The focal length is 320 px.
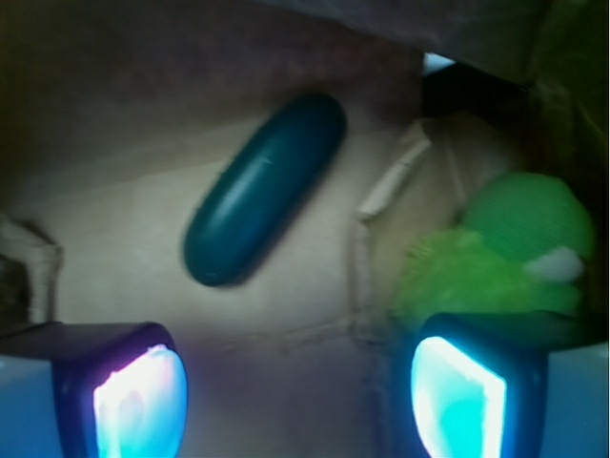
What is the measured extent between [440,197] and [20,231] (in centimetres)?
14.6

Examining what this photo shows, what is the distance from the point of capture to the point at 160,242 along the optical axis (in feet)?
0.35

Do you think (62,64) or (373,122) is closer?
(62,64)

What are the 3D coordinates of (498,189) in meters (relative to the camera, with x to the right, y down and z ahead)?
(0.057, -0.012, 0.084)

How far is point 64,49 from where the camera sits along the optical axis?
82 mm

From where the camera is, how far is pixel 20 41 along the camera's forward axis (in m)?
0.08

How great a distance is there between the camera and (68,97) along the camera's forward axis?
93mm

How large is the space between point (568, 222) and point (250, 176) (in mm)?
83

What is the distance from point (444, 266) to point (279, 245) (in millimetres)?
52

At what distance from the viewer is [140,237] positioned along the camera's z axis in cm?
10.6

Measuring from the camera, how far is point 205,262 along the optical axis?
0.09 m

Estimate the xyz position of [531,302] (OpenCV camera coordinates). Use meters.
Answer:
(0.059, 0.017, 0.073)

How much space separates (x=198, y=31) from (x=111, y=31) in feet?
0.08

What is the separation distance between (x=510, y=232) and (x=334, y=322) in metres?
0.06

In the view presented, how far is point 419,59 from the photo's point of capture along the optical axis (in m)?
0.10

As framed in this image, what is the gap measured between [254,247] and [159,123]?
0.06 metres

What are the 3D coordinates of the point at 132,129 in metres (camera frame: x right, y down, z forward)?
(-0.054, -0.036, 0.105)

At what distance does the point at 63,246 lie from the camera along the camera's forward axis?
0.342ft

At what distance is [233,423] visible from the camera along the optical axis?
0.10 metres
